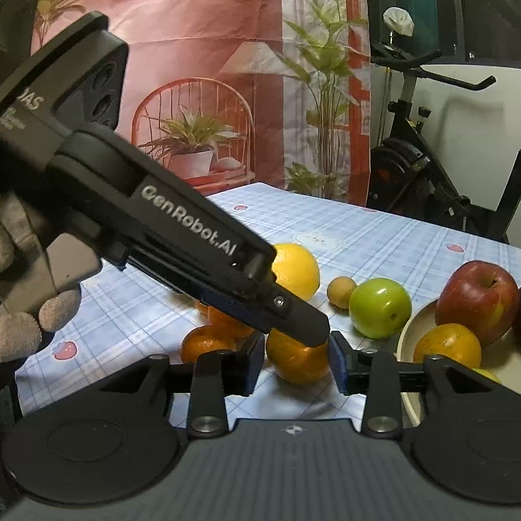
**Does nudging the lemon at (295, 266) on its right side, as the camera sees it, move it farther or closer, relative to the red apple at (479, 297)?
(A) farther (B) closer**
(A) farther

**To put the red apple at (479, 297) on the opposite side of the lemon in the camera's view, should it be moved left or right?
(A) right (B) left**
(B) left

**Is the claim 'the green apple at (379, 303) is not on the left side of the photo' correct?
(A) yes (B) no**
(A) yes

